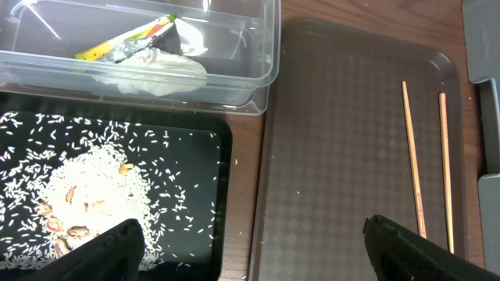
**Could you tell me how far to the left or right the black tray at pixel (198, 154) is from the fingers? In millimeters, please.**
65mm left

**What distance separates the black tray at pixel (198, 154) from the camera? In millimeters, please.**
About 314mm

